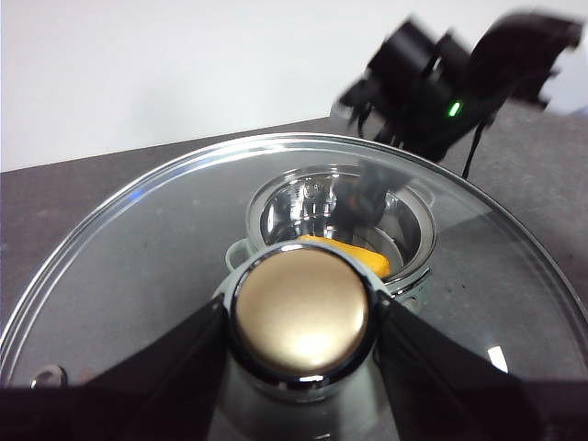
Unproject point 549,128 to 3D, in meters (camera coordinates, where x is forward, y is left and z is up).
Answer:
(0.939, -0.557, 0.209)

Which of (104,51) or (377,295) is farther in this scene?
(104,51)

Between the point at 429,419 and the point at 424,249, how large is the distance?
0.422 meters

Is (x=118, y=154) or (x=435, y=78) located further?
(x=118, y=154)

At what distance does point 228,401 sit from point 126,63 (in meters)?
0.738

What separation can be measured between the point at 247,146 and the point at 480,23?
90.9 cm

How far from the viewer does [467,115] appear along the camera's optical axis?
1.259 ft

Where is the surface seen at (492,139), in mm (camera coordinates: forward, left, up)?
(904, -414, 177)

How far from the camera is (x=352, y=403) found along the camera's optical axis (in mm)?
129

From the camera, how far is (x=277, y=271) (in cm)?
11.7

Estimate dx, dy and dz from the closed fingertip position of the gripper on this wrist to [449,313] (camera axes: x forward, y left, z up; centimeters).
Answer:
(44.6, -20.6, -10.1)

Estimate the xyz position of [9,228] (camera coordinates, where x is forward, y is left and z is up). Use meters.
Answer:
(0.679, 0.472, -0.012)

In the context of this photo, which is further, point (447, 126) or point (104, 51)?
point (104, 51)

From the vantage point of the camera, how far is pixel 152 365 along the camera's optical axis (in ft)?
0.283

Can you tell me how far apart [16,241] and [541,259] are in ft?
2.390

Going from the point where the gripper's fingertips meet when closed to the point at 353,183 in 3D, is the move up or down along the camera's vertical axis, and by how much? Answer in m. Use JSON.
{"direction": "up", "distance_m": 0.049}

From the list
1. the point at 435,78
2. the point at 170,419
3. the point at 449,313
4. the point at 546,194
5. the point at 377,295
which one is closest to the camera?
the point at 170,419

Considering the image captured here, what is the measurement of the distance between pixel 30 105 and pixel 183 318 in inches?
27.26

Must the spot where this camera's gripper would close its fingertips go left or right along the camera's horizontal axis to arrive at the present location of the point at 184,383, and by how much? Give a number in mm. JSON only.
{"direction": "left", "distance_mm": 25}

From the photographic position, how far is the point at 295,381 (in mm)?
103

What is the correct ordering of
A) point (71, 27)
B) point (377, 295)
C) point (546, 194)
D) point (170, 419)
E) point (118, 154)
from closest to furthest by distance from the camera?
point (170, 419) < point (377, 295) < point (71, 27) < point (546, 194) < point (118, 154)

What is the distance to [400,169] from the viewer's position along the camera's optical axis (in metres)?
0.230

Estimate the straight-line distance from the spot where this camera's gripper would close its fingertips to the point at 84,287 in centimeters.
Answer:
11.1

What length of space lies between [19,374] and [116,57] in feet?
2.221

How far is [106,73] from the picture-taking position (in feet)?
2.386

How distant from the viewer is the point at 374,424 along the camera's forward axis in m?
0.139

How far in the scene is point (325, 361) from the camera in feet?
0.342
